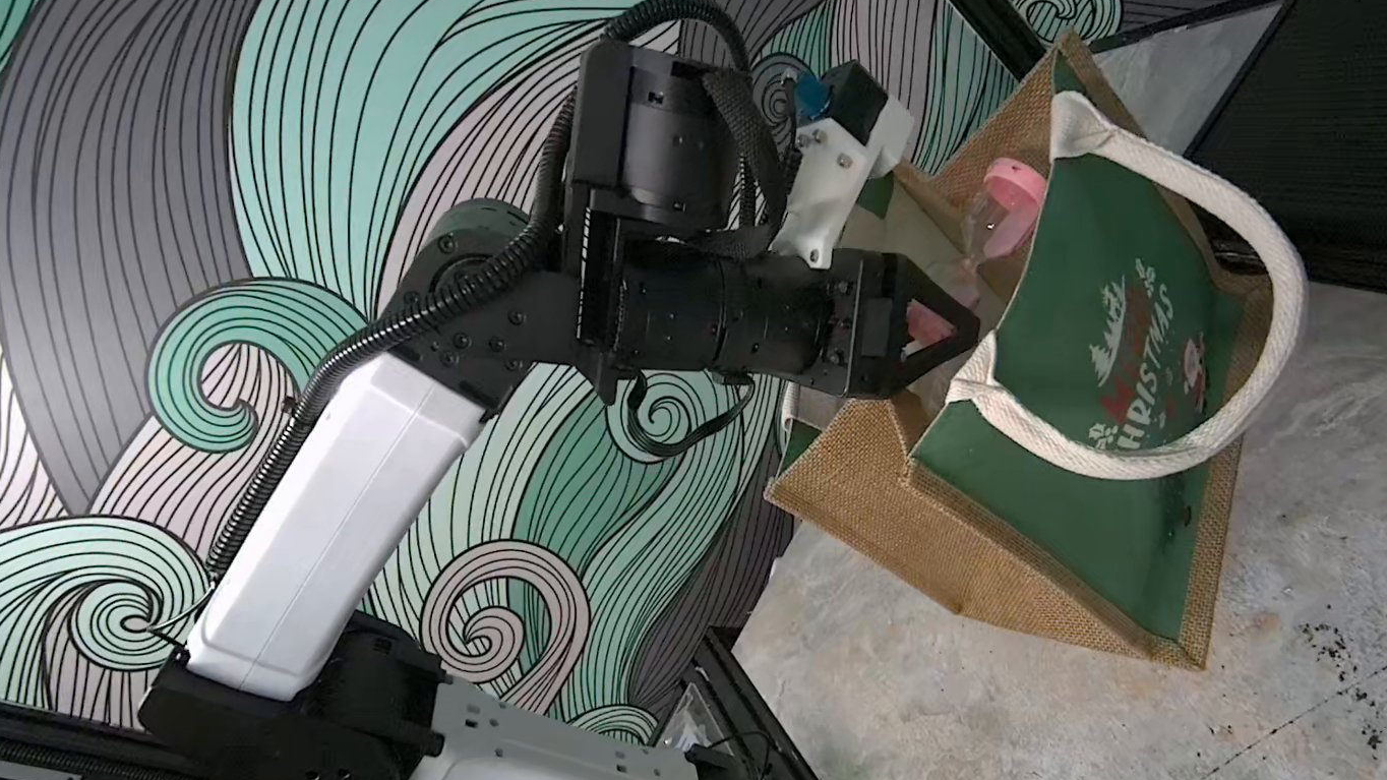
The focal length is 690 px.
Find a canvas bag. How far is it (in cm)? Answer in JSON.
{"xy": [1053, 552], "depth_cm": 35.0}
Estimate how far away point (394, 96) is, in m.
0.574
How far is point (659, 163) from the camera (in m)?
0.271
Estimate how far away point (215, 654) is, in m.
0.321
